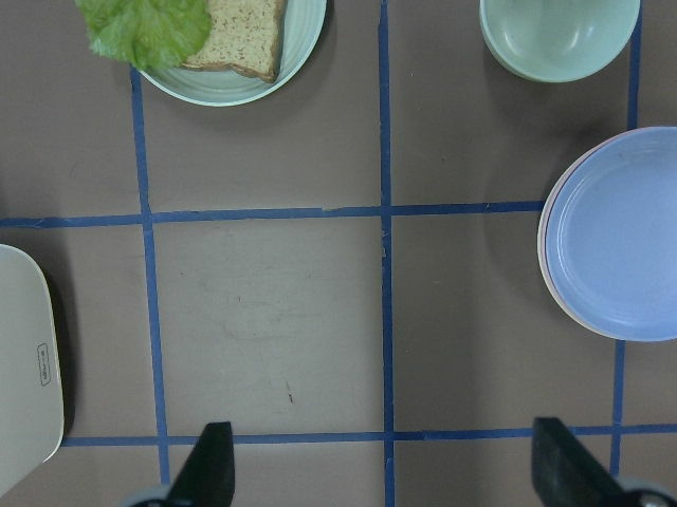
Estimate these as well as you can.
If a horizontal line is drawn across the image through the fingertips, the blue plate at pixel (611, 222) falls above it.
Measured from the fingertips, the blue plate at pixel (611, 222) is 17in away.
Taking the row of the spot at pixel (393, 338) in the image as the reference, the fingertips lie below it.
